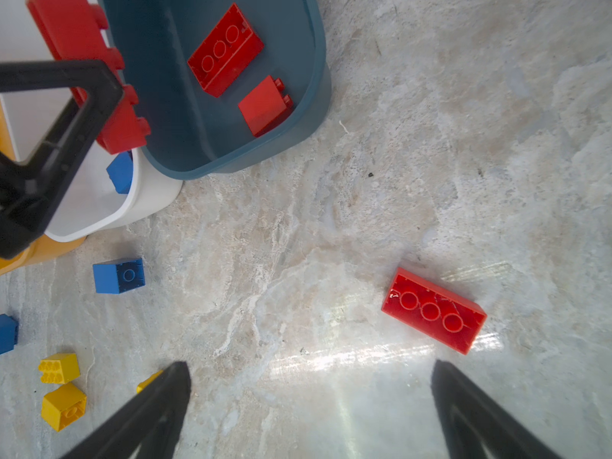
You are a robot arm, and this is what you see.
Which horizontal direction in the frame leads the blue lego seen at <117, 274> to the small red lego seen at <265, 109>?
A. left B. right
B
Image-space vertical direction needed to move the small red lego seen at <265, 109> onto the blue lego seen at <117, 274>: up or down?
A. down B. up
A
